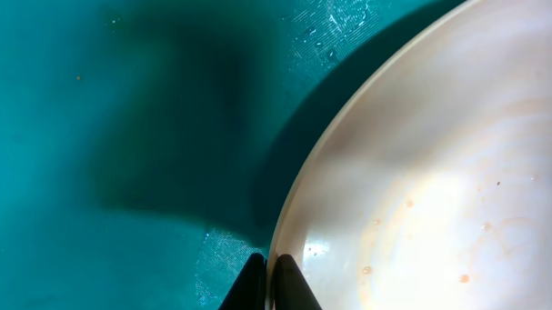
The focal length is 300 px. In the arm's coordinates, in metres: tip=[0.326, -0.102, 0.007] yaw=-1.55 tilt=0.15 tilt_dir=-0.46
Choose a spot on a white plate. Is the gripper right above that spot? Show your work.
White plate: at (417, 230)
Spot straight below the gripper: (265, 248)
Error right in the image ~ 0.052 m
Error up in the image ~ 0.009 m
Image right, in the arm's axes = (cos(yaw), sin(yaw)) = (cos(-1.55), sin(-1.55)) = (0.021, -1.000)
Image up, in the arm's axes = (-sin(yaw), cos(yaw)) = (1.000, 0.021)
Move = error right * image right + error up * image up = 0.052 * (0.021, -1.000) + 0.009 * (1.000, 0.021) = (0.010, -0.052) m
New position = tip + move = (0.326, -0.102) + (0.010, -0.052) = (0.336, -0.154) m
Length of the move = sqrt(0.010**2 + (-0.052)**2) = 0.053 m
Lined up (within 0.02 m)? 0.053 >= 0.02, so no
